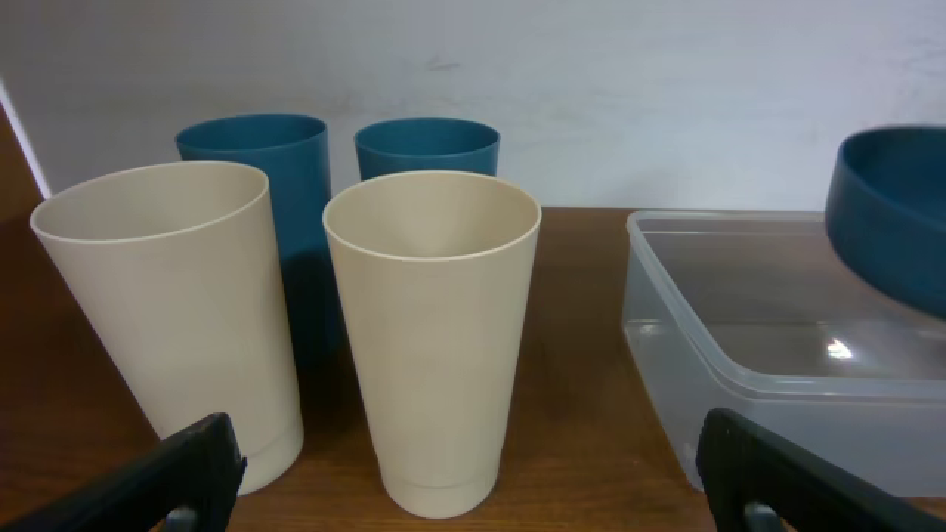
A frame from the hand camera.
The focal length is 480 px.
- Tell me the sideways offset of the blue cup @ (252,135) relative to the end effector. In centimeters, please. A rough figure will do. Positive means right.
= -15
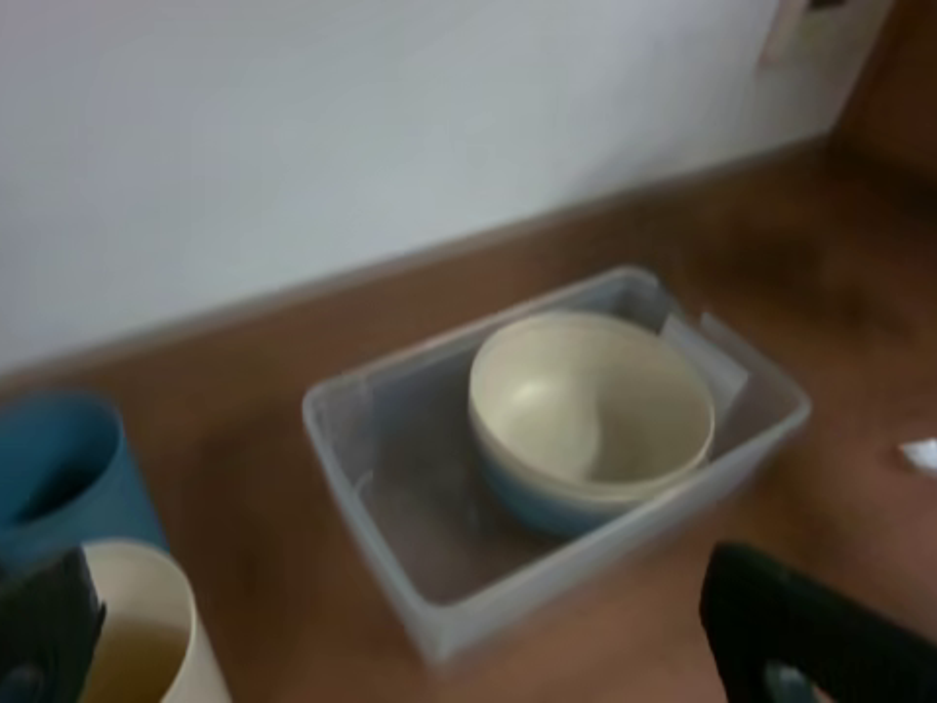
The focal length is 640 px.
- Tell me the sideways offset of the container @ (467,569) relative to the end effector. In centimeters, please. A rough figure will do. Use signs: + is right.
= 4
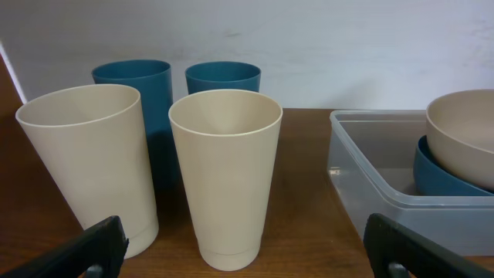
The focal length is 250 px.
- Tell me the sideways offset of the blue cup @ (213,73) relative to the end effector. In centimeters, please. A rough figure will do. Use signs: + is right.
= -4
